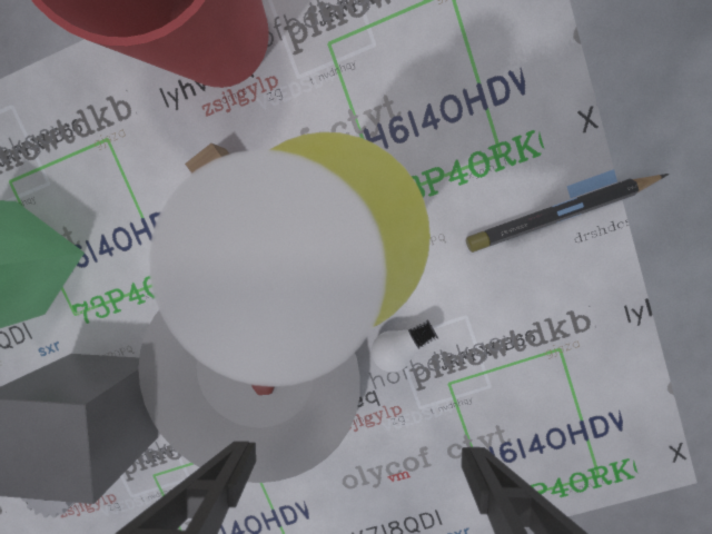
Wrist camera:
<question>Is the plate at [237, 413] or is the bulb at [401, 346] the farther one from the camera?</question>
<answer>plate</answer>
<question>How far is the pencil at [560, 213] away from the cube at [72, 428], in cm?</question>
<answer>29.6</answer>
<question>what depth is the pencil at [560, 213] at
[cm]</question>
<answer>20.8</answer>
<question>Looking at this photo, what's the depth of the bottle at [288, 256], in cm?</question>
<answer>4.4</answer>
